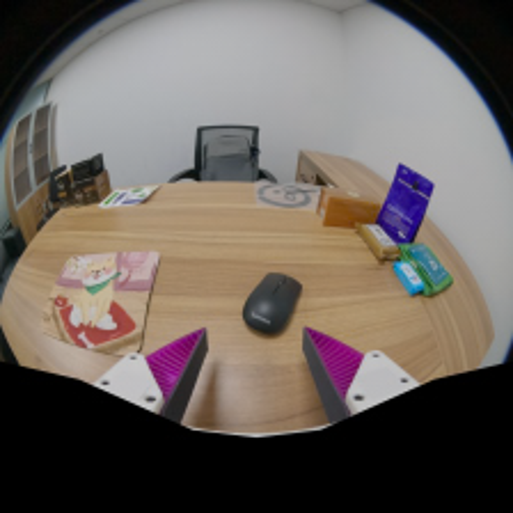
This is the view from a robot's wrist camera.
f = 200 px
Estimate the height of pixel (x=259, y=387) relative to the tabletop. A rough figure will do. approx. 0 mm
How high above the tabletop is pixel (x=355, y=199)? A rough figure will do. approx. 76 mm
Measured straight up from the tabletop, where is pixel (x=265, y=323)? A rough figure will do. approx. 22 mm
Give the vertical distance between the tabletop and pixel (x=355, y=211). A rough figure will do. approx. 47 mm
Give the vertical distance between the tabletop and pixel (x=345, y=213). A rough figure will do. approx. 39 mm
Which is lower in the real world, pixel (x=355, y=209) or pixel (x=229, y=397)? pixel (x=229, y=397)
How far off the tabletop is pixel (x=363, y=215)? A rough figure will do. approx. 40 mm
